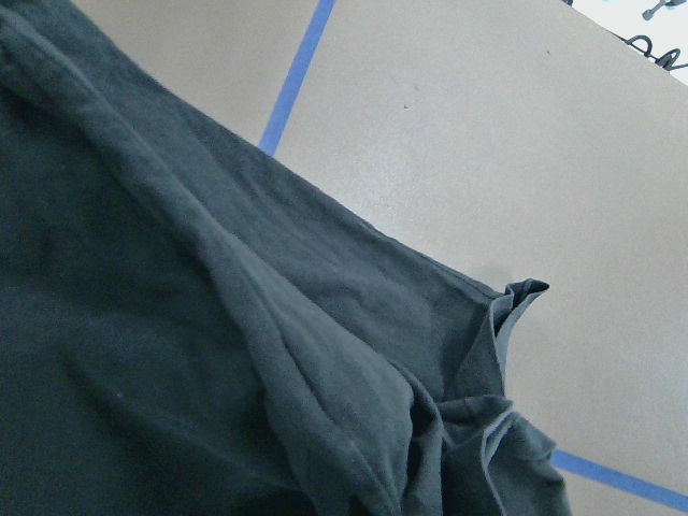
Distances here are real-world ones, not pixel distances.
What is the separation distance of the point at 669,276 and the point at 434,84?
0.235 metres

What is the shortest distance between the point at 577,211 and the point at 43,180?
340 millimetres

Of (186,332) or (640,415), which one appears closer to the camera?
(186,332)

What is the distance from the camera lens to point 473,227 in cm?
32.0

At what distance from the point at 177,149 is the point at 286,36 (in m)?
0.117

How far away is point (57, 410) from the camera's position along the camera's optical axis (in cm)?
19.4

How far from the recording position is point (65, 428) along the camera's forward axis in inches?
7.62

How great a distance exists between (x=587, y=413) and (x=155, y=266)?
264 millimetres

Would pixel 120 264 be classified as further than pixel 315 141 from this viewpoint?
No

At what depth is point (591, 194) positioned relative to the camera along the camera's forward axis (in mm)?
382

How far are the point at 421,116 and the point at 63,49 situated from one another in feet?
0.693

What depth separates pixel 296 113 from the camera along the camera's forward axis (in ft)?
0.966

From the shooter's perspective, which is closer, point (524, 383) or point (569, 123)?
point (524, 383)

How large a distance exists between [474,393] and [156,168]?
194 millimetres

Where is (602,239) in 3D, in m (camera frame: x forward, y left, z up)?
(0.368, -0.190, 0.013)

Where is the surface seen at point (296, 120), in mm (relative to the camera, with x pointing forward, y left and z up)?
(293, 29, 80)

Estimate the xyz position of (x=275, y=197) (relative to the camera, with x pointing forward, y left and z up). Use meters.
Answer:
(0.261, 0.037, 0.031)

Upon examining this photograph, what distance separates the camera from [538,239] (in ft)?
1.116

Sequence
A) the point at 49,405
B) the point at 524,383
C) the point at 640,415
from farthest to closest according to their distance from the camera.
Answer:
the point at 640,415 → the point at 524,383 → the point at 49,405

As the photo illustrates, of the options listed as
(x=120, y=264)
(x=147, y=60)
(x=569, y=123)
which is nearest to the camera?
(x=120, y=264)

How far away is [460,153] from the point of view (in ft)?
1.113

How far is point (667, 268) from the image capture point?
0.387 meters

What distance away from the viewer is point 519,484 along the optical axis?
251 millimetres
